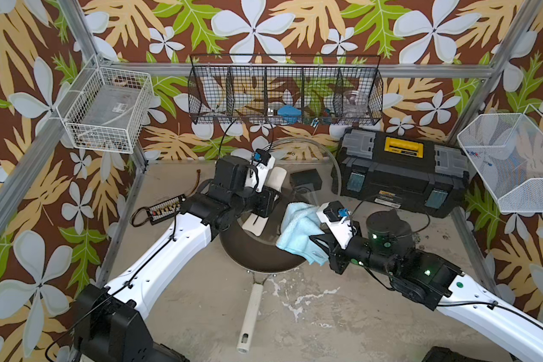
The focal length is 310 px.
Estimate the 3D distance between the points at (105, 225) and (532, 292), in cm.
125.6
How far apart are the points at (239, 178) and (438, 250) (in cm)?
72.6
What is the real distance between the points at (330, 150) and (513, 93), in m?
0.572
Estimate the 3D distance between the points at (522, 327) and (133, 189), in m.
1.203
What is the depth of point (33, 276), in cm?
70.0
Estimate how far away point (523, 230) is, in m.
0.848
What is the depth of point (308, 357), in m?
0.799
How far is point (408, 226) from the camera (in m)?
0.521
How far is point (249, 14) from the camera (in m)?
0.847
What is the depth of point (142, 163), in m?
1.249
